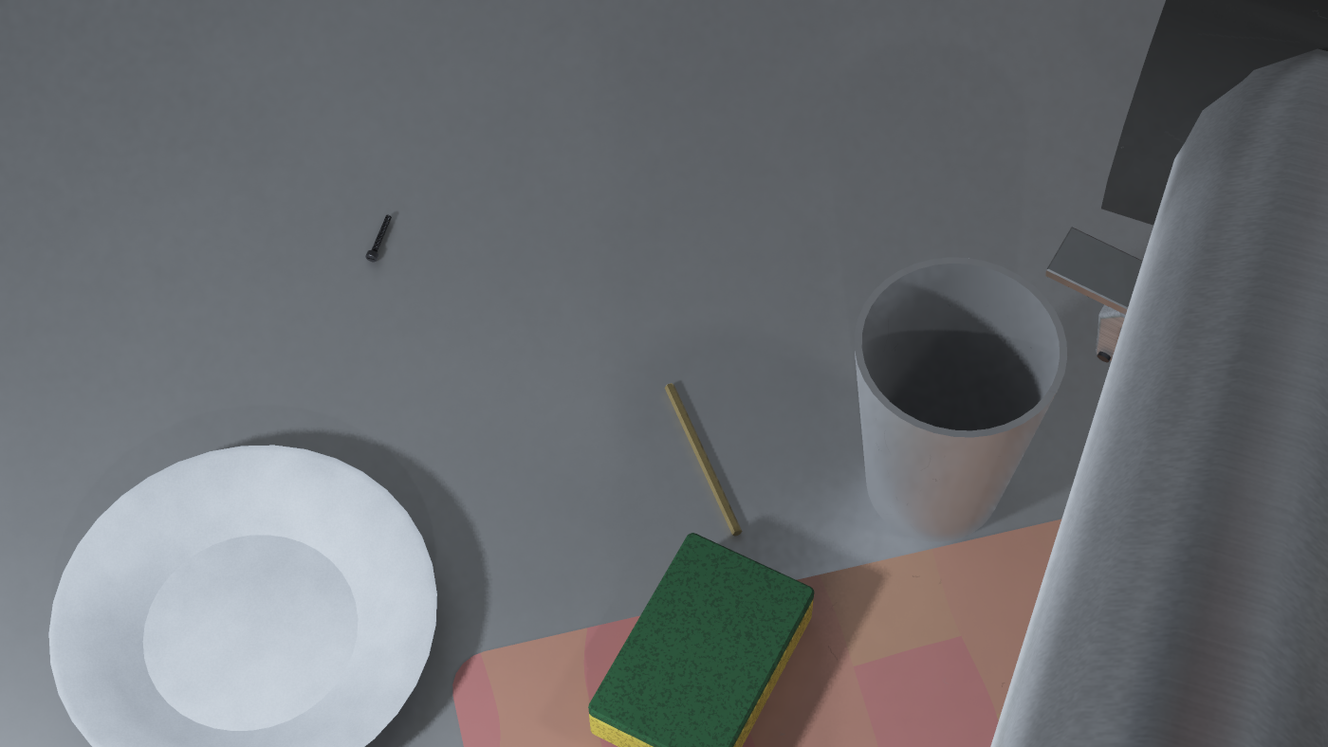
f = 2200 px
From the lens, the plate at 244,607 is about 935 millimetres away.
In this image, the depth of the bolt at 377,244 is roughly 1031 millimetres.
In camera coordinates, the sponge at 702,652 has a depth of 896 millimetres.
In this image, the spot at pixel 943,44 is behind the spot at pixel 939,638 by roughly 168 millimetres.
